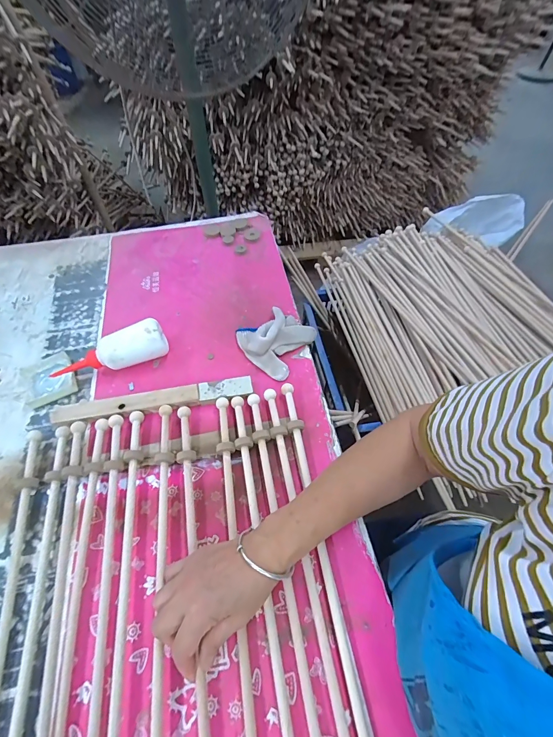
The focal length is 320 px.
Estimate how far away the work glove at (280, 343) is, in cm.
54.1
